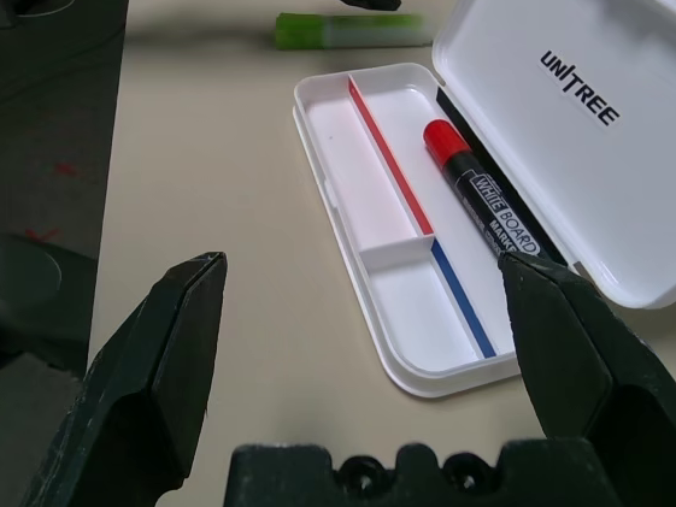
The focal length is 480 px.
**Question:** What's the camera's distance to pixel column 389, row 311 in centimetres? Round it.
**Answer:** 20cm

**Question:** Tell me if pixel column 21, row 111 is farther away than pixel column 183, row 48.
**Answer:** Yes

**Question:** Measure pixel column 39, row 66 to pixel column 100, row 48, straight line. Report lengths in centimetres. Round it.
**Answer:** 20cm

